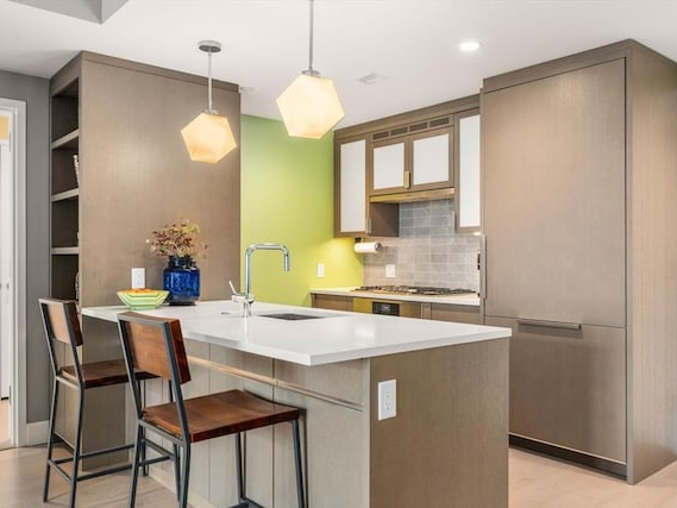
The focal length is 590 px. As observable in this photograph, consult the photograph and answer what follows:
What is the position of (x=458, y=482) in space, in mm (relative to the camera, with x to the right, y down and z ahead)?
(441, 838, 2141)

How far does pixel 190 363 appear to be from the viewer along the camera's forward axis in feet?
9.25

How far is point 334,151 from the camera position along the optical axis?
17.8 feet

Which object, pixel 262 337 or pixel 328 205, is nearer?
pixel 262 337

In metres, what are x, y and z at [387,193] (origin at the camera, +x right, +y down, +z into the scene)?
(0.41, -0.50, 4.86)

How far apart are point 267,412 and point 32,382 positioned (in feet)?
7.83

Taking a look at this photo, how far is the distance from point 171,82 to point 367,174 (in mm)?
1932

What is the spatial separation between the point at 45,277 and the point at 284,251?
1.95 m

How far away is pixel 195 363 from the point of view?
278cm

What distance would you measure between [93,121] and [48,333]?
47.8 inches

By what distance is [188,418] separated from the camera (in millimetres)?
2109

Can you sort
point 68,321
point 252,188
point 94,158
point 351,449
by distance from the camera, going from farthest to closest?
point 252,188
point 94,158
point 68,321
point 351,449

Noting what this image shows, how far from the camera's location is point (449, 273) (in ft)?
15.8

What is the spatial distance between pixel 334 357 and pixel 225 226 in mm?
2351

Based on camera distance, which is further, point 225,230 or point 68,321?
point 225,230

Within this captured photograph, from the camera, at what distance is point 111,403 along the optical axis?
342 centimetres

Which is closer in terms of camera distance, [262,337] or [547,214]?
[262,337]

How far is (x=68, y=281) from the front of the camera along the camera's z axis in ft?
12.8

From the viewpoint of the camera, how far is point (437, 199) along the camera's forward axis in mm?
4827

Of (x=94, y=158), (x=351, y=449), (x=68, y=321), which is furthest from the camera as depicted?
(x=94, y=158)

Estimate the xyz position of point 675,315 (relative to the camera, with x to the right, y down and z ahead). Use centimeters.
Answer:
(198, 36, 340)

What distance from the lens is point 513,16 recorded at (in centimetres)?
277

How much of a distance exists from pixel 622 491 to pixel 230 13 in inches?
121
